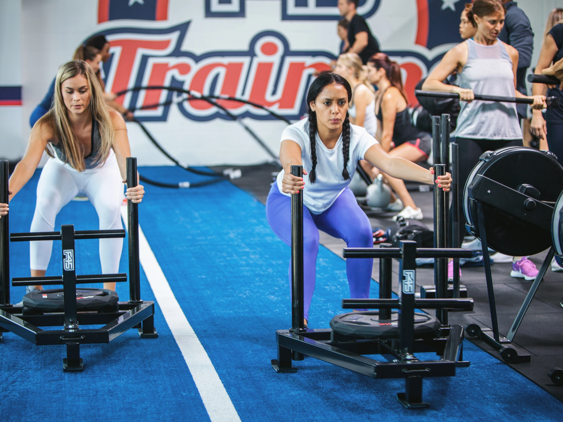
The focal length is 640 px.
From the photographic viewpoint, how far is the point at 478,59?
428 cm

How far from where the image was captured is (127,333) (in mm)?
3505

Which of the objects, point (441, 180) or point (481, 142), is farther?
point (481, 142)

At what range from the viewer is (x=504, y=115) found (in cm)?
427

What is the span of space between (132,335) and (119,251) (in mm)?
592

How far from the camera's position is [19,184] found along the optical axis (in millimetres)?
3542

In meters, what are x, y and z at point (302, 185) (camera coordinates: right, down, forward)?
(0.09, -0.11, 2.84)

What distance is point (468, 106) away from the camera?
435 centimetres

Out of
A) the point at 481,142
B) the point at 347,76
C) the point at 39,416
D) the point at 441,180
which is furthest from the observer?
the point at 347,76

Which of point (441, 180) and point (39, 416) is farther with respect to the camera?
point (441, 180)

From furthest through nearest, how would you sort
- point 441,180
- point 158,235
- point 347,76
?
point 347,76
point 158,235
point 441,180

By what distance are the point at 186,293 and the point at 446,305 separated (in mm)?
2139

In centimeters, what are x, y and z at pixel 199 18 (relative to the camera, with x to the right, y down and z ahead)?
(-148, -347, 1156)

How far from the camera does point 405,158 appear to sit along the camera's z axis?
23.1 ft

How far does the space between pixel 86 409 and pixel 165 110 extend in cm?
957

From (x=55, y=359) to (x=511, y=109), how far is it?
3233mm

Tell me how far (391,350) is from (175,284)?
2.14 metres

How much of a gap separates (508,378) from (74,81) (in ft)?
8.89

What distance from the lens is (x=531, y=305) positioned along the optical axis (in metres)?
3.89

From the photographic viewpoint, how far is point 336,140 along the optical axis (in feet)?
10.9

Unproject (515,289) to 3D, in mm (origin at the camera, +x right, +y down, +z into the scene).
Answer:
(1561, 528, 4252)

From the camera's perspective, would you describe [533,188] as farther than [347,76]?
No

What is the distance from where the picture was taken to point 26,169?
3543 mm
